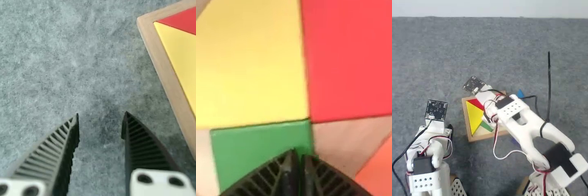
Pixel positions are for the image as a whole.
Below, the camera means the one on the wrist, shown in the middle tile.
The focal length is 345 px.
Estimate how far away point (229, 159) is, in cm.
12.3
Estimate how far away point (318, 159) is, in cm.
11.4
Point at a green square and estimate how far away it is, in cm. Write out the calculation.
Location: (254, 152)
Edge pixels: (214, 161), (312, 142)
Size in the image = √((312 − 214)² + (161 − 142)²) = 100 px
Physical size ≈ 3.5 cm
Distance from the camera = focal length × physical size ÷ size in the image = 345 × 3.5 ÷ 100 = 12.1 cm
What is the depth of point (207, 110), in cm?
11.8
